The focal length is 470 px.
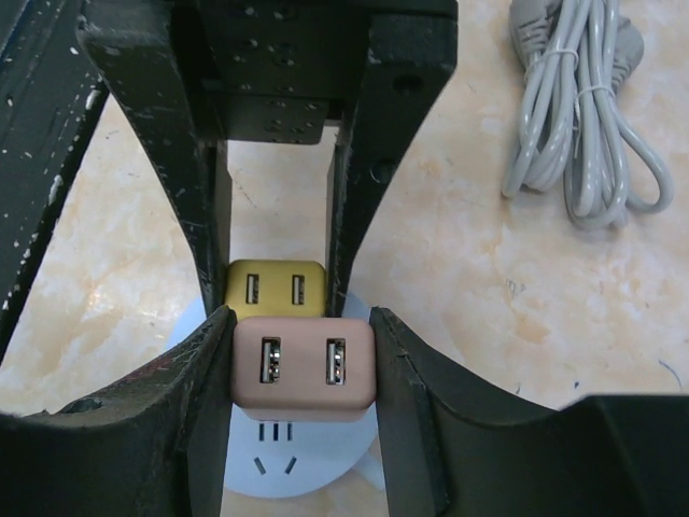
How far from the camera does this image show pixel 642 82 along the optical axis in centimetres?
34.0

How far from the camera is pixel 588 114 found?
0.280 meters

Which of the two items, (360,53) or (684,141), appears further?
(684,141)

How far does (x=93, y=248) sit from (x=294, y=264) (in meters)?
0.139

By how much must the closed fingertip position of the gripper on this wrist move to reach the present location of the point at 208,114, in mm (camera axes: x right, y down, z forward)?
(-32, -67, -1)

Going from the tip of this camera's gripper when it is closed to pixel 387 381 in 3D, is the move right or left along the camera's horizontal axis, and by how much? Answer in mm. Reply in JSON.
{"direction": "right", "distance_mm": 22}

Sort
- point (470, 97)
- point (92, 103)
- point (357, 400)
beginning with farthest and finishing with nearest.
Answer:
point (470, 97) > point (92, 103) > point (357, 400)

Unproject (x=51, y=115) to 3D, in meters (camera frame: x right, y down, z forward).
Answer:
(-0.180, -0.088, 0.275)

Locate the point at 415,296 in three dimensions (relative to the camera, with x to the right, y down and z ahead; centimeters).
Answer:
(4.0, 2.2, 26.8)

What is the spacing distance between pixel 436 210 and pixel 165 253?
0.162 metres

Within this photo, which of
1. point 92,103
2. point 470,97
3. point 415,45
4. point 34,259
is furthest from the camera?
point 470,97

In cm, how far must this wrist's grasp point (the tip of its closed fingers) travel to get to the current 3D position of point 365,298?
11.8

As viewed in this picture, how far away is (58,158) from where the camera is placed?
26.7cm

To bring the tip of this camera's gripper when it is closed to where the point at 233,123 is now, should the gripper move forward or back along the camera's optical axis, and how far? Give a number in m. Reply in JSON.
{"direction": "forward", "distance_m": 0.027}

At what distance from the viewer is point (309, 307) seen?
0.597 feet

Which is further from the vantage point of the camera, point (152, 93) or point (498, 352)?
point (498, 352)

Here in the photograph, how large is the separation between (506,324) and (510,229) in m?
0.059

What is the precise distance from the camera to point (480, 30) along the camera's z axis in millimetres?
339

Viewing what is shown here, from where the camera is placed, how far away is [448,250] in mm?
280

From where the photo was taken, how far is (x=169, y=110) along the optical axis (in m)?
0.121

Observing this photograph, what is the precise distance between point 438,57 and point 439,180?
0.191 m

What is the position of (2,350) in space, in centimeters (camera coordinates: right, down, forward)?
(-17.8, 4.8, 23.2)

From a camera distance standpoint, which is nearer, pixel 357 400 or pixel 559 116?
pixel 357 400

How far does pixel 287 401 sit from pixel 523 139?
0.237 m

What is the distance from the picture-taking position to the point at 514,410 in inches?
2.85

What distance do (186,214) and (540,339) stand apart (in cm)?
21.1

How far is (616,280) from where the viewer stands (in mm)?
287
